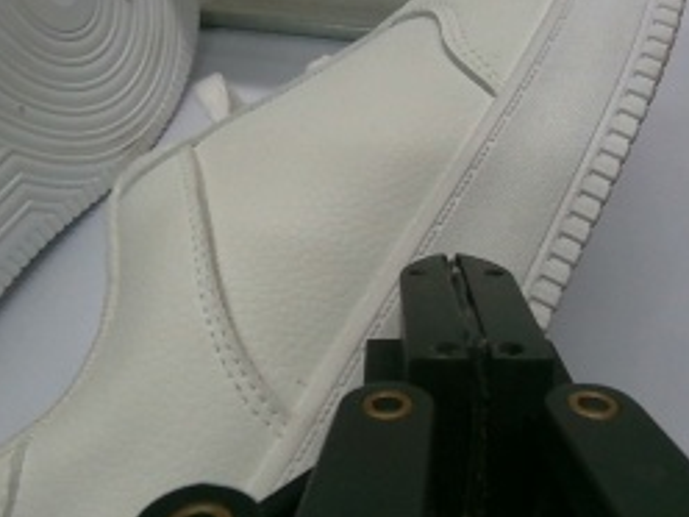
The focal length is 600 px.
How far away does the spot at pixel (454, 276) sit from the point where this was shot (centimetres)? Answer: The camera is 10.7cm from the spot at pixel (454, 276).
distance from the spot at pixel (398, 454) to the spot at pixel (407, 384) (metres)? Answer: The distance is about 0.014m.
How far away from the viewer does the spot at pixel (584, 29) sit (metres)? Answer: That's 0.145m.
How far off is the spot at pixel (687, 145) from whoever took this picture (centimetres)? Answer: It's about 23.8cm away.
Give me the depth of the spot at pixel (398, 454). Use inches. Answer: Approximately 2.5in.
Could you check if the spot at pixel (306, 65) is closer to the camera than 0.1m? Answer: No
